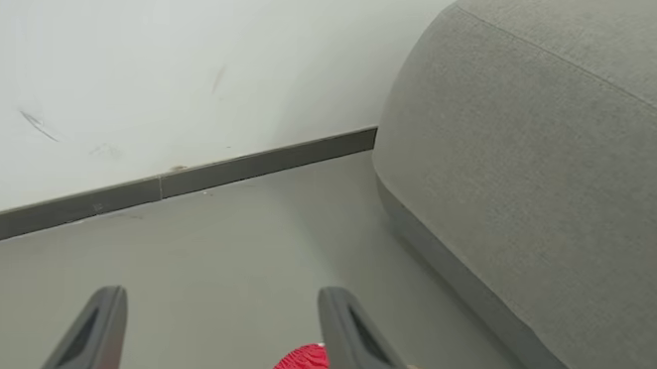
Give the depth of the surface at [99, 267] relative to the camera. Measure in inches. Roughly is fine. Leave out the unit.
25
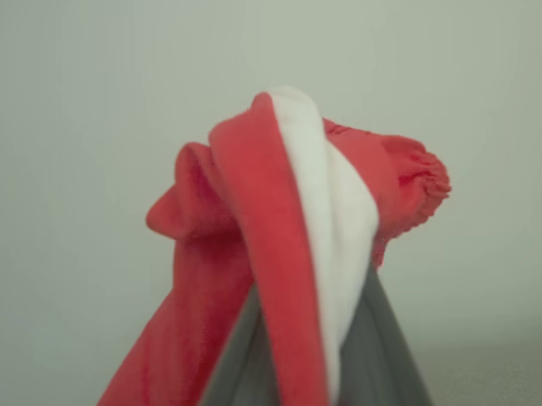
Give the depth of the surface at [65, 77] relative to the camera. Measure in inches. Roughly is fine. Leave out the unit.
26
